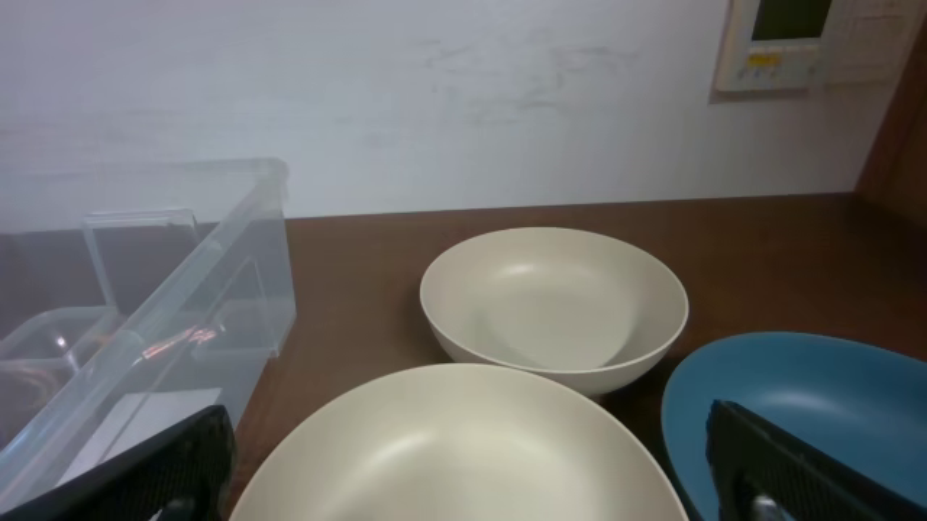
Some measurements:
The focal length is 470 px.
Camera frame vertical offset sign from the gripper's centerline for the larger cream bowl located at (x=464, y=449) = Down.
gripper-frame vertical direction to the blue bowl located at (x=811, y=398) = Down.
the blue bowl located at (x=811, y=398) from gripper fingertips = 31.9 cm.
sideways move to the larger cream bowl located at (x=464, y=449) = 0.2 cm right.
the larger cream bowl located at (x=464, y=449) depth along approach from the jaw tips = 13.8 cm.
